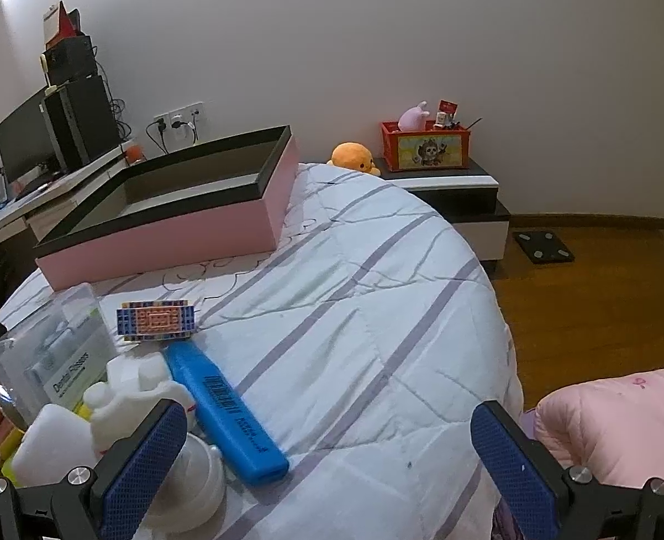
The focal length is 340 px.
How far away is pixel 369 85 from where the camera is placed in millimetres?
1247

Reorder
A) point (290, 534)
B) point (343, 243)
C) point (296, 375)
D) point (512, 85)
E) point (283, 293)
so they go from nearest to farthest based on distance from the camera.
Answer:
1. point (290, 534)
2. point (296, 375)
3. point (283, 293)
4. point (343, 243)
5. point (512, 85)

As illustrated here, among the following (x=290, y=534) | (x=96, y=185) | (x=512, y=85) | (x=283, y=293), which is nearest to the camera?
(x=290, y=534)

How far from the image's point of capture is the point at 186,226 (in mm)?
261

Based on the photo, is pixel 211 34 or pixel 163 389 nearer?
pixel 163 389

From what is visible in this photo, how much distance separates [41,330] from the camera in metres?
0.134

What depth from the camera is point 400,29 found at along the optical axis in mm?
1098

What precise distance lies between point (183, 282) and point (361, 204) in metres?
0.172

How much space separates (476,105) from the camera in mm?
1274

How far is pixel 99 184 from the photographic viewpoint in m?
1.073

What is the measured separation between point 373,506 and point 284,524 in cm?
3.5

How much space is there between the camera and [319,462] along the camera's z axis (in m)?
0.125

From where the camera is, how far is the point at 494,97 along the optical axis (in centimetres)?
124.2

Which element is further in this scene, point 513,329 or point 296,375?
point 513,329

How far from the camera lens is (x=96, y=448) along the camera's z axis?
105 millimetres

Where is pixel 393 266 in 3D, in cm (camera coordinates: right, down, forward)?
(4.2, -0.3, 23.1)

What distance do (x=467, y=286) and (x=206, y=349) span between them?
168 millimetres

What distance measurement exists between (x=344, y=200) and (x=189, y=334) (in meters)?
0.198

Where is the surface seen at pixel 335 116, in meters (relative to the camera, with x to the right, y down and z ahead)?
(0.017, -0.640, 1.323)

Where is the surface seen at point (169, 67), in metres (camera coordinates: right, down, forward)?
(-0.676, -0.883, 1.146)

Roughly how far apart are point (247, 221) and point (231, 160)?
232mm

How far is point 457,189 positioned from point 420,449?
3.679 ft

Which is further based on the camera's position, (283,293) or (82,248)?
(82,248)
